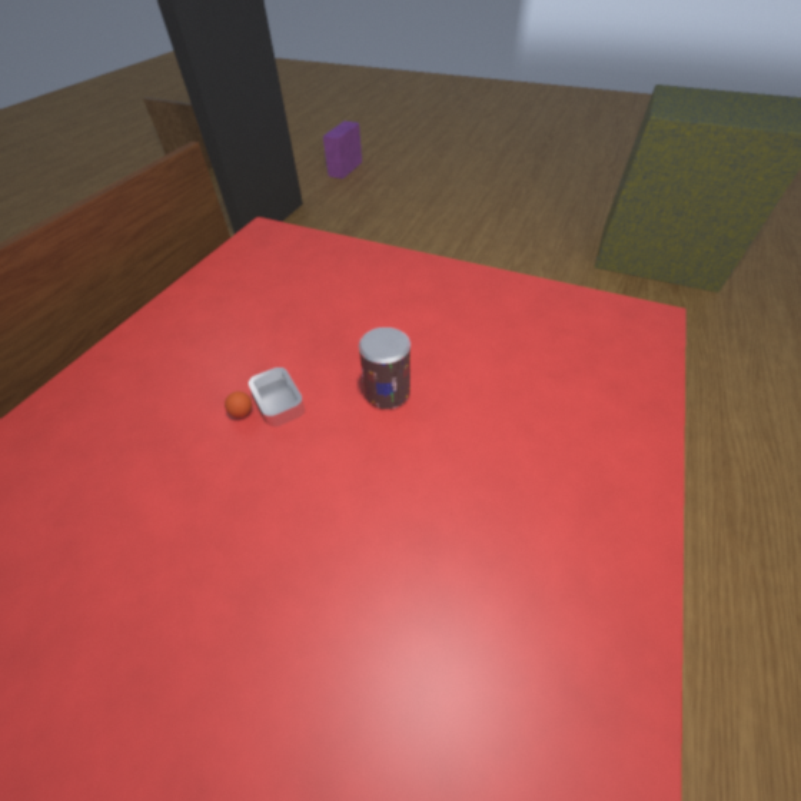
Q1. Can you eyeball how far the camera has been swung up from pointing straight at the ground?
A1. approximately 40 deg

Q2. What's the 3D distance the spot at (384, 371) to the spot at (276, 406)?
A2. approximately 190 mm

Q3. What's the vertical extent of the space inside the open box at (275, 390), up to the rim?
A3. approximately 21 mm

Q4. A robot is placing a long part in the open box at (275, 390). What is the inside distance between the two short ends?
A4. approximately 79 mm

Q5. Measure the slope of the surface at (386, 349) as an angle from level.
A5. approximately 0 deg

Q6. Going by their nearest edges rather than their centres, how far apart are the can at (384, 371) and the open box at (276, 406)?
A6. approximately 95 mm

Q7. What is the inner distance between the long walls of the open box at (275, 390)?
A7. approximately 48 mm

